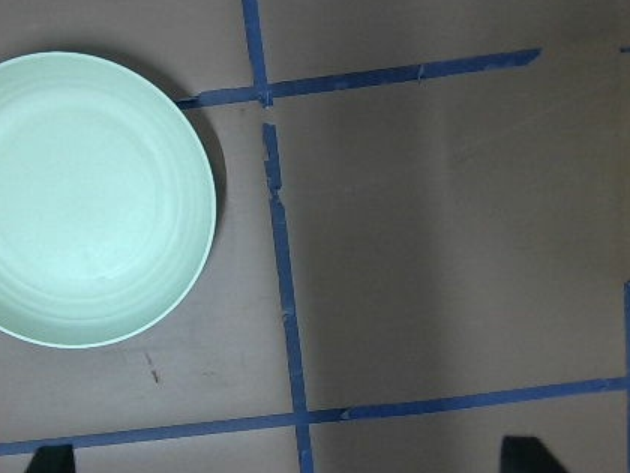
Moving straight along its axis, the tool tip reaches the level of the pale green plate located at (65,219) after 32.7 cm.
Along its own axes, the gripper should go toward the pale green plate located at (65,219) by 12.9 cm to the left and 1.5 cm up.
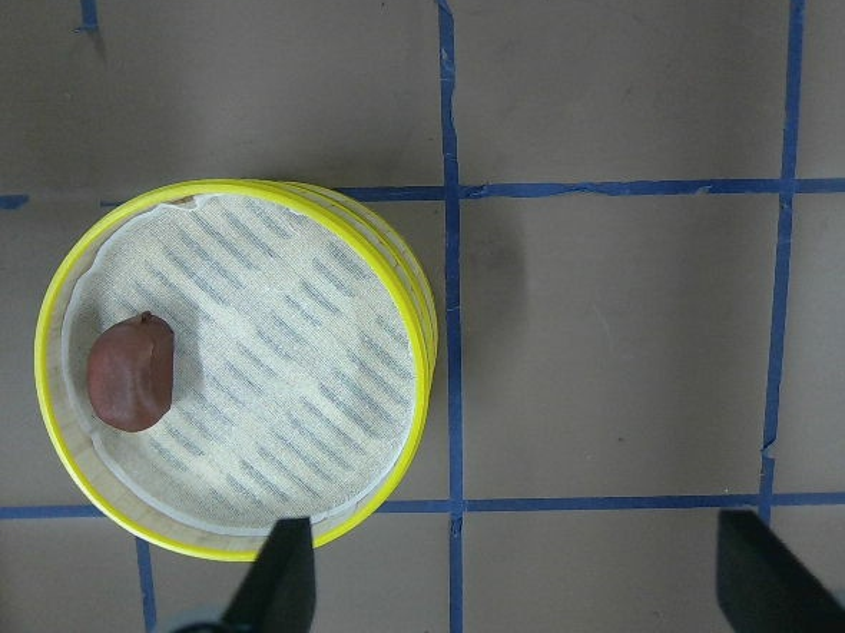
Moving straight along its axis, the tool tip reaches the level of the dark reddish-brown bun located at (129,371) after 21.1 cm.
